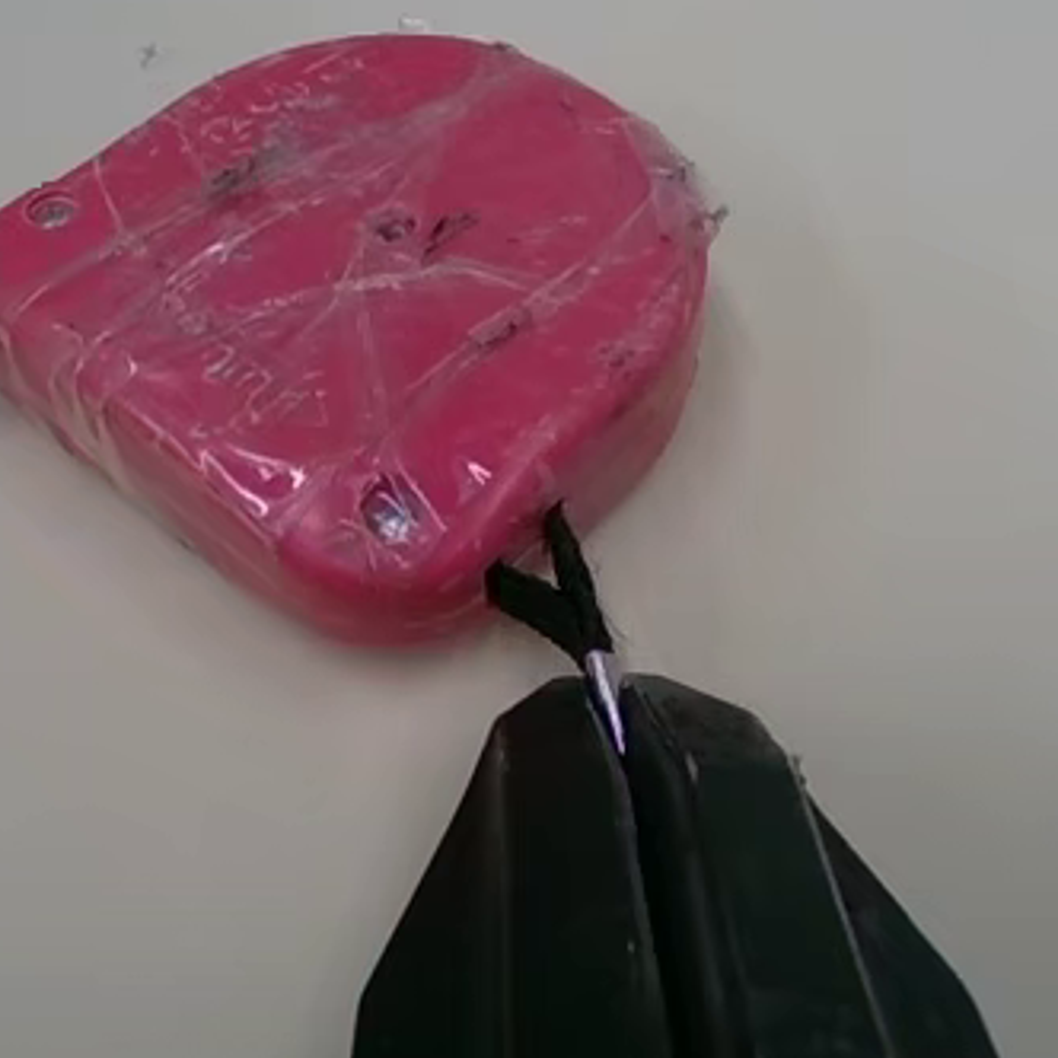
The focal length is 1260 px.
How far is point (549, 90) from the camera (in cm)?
12.5
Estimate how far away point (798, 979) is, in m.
0.063
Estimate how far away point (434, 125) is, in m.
0.123
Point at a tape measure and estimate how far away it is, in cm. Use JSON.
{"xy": [323, 342], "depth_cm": 10.8}
